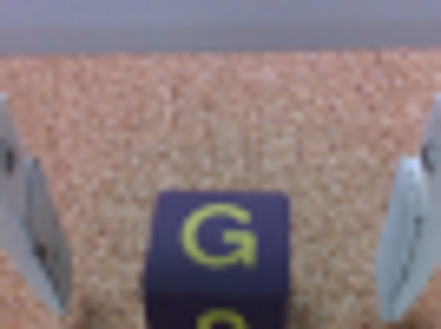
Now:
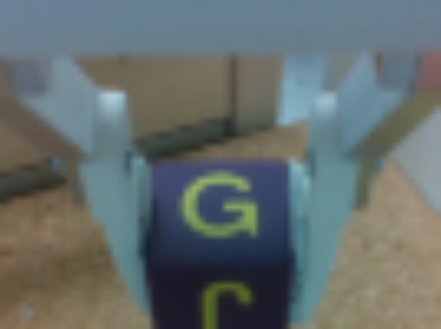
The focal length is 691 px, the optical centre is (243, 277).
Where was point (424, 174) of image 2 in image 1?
out of view
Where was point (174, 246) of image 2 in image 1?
moved
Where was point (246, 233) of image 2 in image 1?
moved
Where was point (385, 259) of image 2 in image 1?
out of view
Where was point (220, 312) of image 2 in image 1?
moved
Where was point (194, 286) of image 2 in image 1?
moved
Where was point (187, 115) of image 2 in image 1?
out of view
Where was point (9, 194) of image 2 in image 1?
out of view
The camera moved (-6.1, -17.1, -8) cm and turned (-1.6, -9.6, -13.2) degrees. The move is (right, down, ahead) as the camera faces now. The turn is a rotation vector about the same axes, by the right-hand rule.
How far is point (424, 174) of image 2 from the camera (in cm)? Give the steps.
In image 1: out of view, so can't triangulate
Estimated depth ≈ 52.3 cm
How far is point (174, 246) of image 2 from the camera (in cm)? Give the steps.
In image 1: it moved, so can't triangulate
Estimated depth ≈ 17.8 cm
